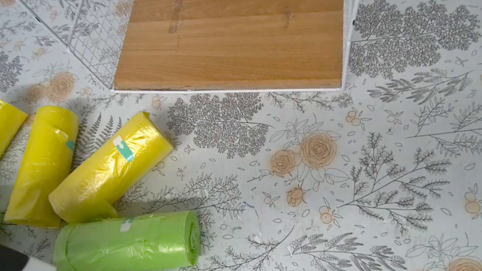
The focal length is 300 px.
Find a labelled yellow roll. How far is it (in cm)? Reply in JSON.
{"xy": [134, 150], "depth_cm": 31.6}
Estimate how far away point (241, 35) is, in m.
0.37
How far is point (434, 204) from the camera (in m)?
0.29
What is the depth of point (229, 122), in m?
0.36
